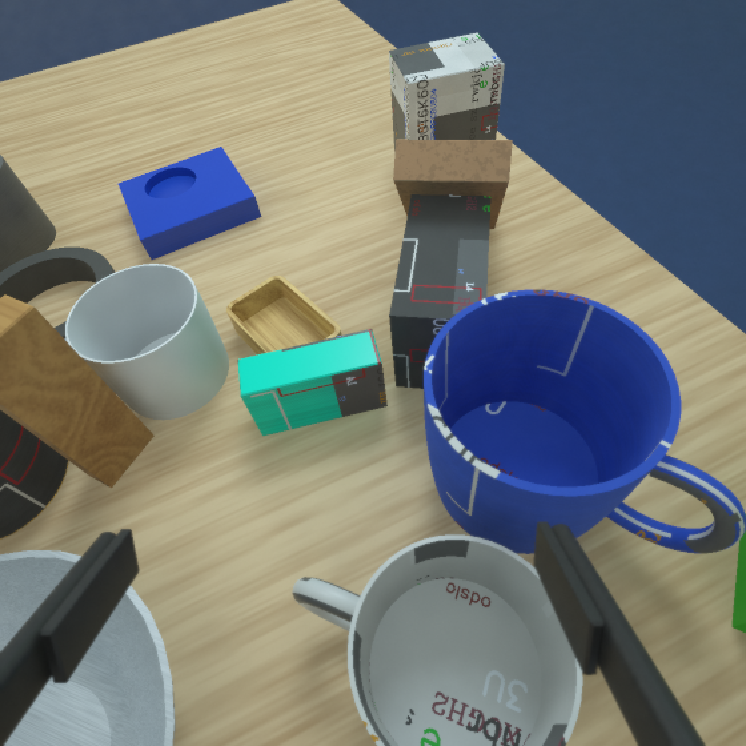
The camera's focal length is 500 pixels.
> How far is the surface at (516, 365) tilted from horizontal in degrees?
86
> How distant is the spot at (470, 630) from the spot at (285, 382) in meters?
0.15
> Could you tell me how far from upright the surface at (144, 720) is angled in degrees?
49
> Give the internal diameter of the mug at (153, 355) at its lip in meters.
0.07
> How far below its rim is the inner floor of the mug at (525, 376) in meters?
0.08
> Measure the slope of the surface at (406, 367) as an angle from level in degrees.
90
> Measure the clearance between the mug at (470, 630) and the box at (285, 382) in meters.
0.10
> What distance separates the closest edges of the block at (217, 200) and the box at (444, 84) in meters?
0.13
